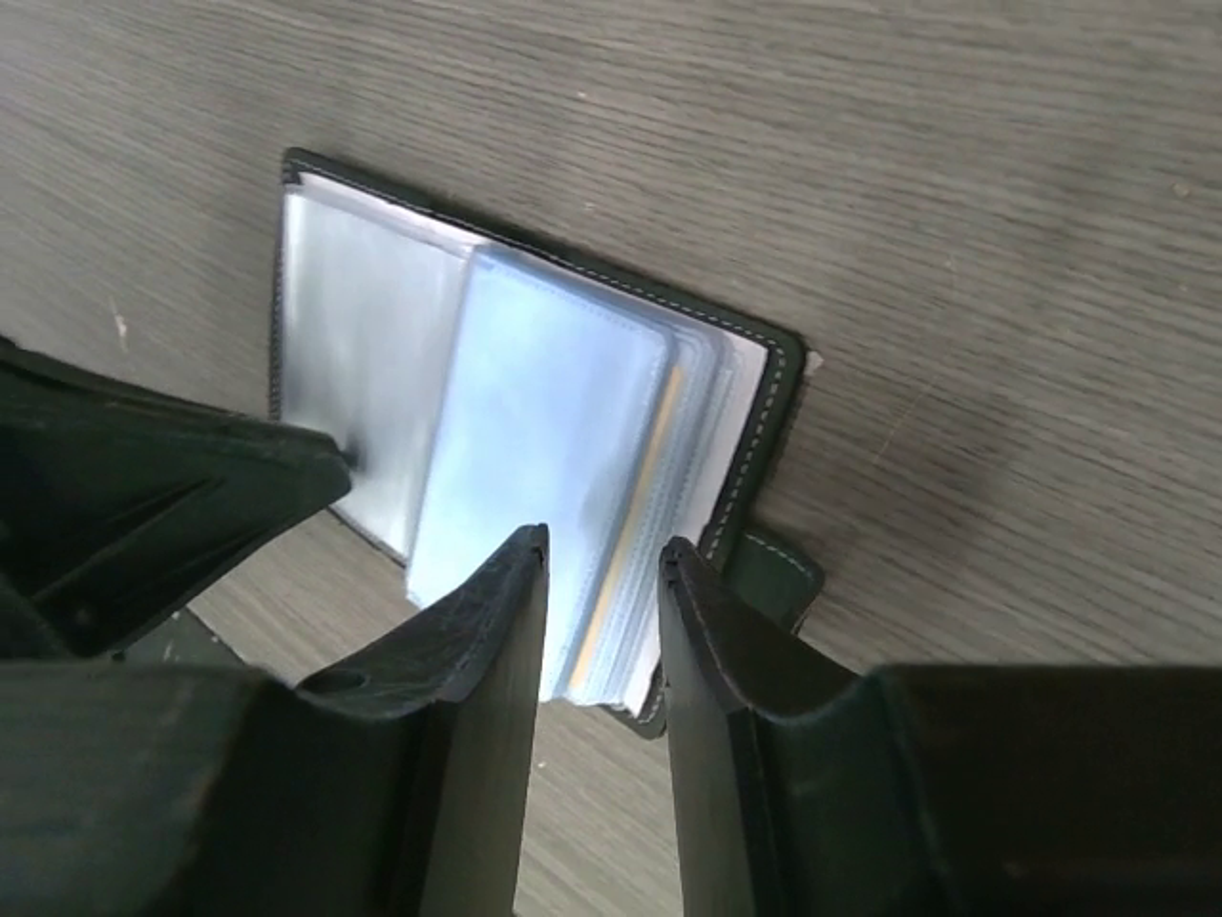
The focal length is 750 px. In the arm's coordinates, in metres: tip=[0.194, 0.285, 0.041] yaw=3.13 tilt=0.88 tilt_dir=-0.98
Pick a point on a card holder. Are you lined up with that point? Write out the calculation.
Card holder: pixel (770, 358)
Spot straight below the gripper: (640, 530)
Error right in the picture ≈ 0.026 m
Error up in the picture ≈ 0.037 m
Picture right, in the arm's axes = (cos(yaw), sin(yaw)) = (cos(3.13), sin(3.13)) = (-1.000, 0.012)
Picture up, in the arm's axes = (-sin(yaw), cos(yaw)) = (-0.012, -1.000)
Move = error right · picture right + error up · picture up = 0.026 · (-1.000, 0.012) + 0.037 · (-0.012, -1.000) = (-0.026, -0.037) m
Target = tip + move = (0.194, 0.285) + (-0.026, -0.037) = (0.168, 0.248) m
Distance to move = √((-0.026)² + (-0.037)²) = 0.045 m
Lined up (within 0.02 m)? 0.045 ≥ 0.02, so no
